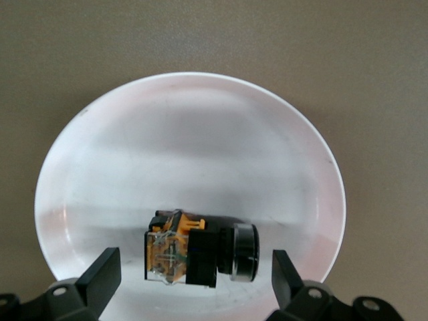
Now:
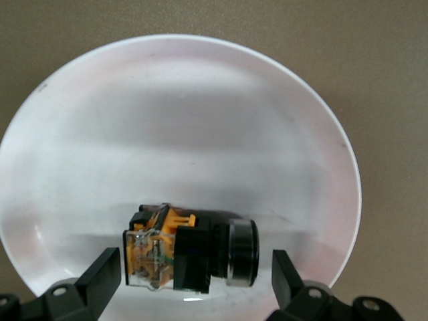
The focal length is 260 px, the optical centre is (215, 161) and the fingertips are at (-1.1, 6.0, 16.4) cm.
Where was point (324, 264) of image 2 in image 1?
[316, 262]
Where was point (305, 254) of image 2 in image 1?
[300, 253]
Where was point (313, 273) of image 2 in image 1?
[307, 271]
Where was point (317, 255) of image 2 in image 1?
[310, 254]
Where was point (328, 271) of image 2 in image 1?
[319, 268]
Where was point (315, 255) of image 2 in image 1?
[308, 254]
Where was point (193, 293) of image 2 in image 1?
[202, 287]
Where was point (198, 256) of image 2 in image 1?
[207, 255]
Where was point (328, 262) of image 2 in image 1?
[319, 261]
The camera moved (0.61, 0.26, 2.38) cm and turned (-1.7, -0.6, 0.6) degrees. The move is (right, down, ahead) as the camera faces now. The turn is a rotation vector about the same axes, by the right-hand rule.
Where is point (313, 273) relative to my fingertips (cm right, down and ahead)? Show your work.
Same point in image 1: (307, 271)
Lens distortion: small
Corrected for the turn = (307, 271) rotated by (1.7, 0.6, -0.6) degrees = (310, 261)
Disparity in y = 261 - 273 = -12 px
Pixels from centre = 261 - 161 = 100 px
Depth = (focal length · move down - pixels from centre · move ahead) / disparity = (260 · 0.26 - 100 · 2.38) / (-12) = (67.6 - 238) / (-12) = -170.4 / (-12) = 14.2 cm
Right of the camera = (x - centre x) · depth / focal length = (313 - 215) · 14.2 / 260 = 5.4 cm
Down from the camera = (y - centre y) · depth / focal length = (273 - 161) · 14.2 / 260 = 6.1 cm
From the fingertips = (right, down, depth) - fingertips = (5.4, 6.1, 14.2) - (-1.1, 6.0, 16.4) = (6.5, 0.1, -2.2) cm
Between the fingers? no
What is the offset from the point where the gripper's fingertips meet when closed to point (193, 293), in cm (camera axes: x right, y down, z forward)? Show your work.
Same point in image 1: (202, 287)
Lens distortion: small, but there's too little parallax to triangulate reliably
Depth by eye ≈ 16.8 cm
Right of the camera = (x - centre x) · depth / focal length = (193 - 215) · 16.8 / 260 = -1.4 cm
Down from the camera = (y - centre y) · depth / focal length = (293 - 161) · 16.8 / 260 = 8.5 cm
From the fingertips = (right, down, depth) - fingertips = (-1.4, 8.5, 16.8) - (-1.1, 6.0, 16.4) = (-0.3, 2.5, 0.4) cm
Between the fingers? no
